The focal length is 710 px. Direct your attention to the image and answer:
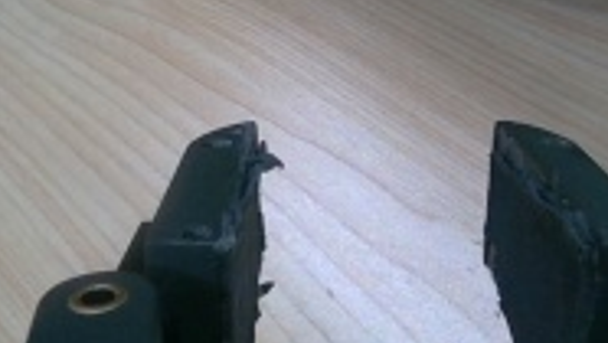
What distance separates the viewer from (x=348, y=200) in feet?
0.662

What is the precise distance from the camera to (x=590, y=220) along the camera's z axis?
74 millimetres

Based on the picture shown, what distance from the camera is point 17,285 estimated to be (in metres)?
0.210

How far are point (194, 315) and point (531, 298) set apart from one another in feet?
0.136

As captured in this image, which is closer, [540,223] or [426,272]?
[540,223]

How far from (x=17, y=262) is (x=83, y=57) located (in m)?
0.078

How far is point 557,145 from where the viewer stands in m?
0.092

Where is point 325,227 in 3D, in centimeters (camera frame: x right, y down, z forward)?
(0.6, 1.5, 19.9)

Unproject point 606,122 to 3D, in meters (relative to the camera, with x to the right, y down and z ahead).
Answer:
(0.085, -0.014, 0.198)

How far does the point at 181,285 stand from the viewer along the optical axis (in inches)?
2.92

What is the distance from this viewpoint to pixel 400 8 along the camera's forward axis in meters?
0.234

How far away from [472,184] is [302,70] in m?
0.068

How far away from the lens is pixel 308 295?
190mm

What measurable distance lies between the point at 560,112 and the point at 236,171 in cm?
14.1

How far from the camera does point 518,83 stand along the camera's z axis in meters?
0.210

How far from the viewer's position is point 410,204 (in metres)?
0.197

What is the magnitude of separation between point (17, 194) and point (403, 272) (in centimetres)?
12.4

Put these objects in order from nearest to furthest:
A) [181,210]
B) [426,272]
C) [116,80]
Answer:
1. [181,210]
2. [426,272]
3. [116,80]

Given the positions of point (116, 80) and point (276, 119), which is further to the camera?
point (116, 80)

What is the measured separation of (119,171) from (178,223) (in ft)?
0.498

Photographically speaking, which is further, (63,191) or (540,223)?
(63,191)

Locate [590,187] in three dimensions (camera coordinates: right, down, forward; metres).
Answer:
(0.033, 0.002, 0.080)

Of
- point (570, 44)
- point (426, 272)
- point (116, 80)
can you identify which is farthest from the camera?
point (116, 80)
